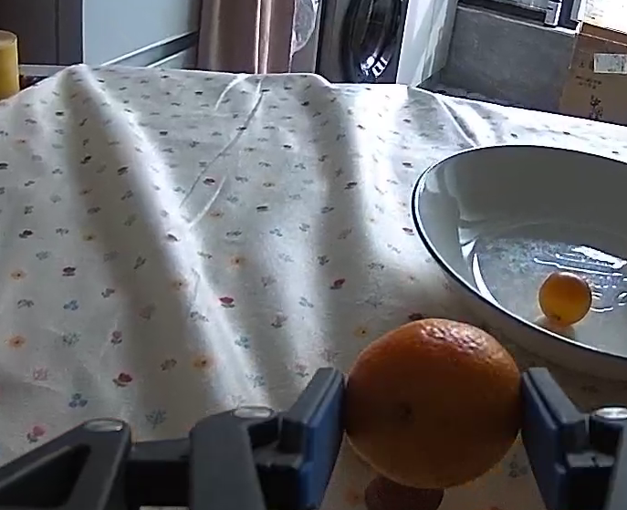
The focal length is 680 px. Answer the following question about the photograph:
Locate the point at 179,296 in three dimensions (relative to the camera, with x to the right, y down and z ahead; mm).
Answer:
(-60, 19, 300)

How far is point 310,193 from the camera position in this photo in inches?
16.08

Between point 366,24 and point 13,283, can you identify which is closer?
point 13,283

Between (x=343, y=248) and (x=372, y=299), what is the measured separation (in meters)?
0.046

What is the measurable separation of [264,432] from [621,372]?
0.650 feet

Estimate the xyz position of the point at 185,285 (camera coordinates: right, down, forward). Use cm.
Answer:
(-5.8, 1.4, 30.5)

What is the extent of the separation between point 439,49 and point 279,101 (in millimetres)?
2408

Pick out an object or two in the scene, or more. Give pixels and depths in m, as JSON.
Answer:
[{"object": "flowered tablecloth", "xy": [78, 253], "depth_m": 0.338}, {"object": "orange", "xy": [432, 403], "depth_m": 0.133}]

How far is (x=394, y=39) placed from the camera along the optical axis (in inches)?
85.25

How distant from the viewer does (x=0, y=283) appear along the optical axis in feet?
1.012

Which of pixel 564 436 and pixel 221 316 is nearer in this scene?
pixel 564 436

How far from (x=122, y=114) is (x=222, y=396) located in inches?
11.64

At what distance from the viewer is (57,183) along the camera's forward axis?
39.6cm

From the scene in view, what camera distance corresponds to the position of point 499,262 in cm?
35.1

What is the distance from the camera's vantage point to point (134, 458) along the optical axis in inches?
3.80

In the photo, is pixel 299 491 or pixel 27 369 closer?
pixel 299 491

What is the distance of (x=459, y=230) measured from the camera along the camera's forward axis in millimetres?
353

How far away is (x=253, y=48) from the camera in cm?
131.7
